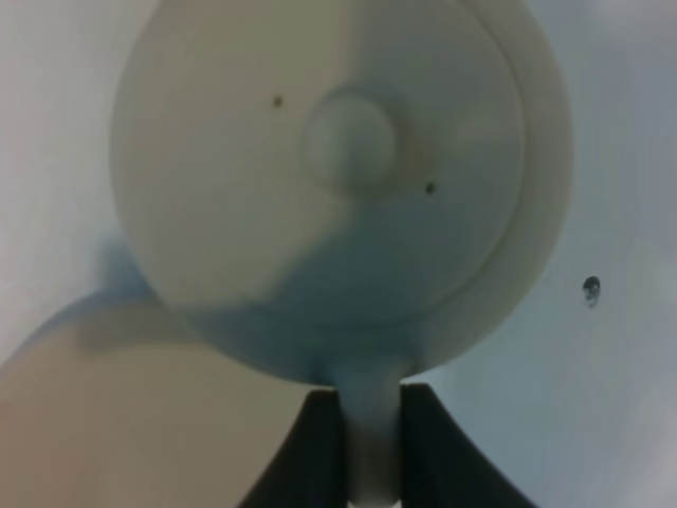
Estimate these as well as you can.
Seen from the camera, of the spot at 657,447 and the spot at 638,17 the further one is the spot at 657,447.
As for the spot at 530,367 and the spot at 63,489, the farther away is the spot at 530,367.
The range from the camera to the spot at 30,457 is 0.158 m.
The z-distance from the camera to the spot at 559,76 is 0.174 m.
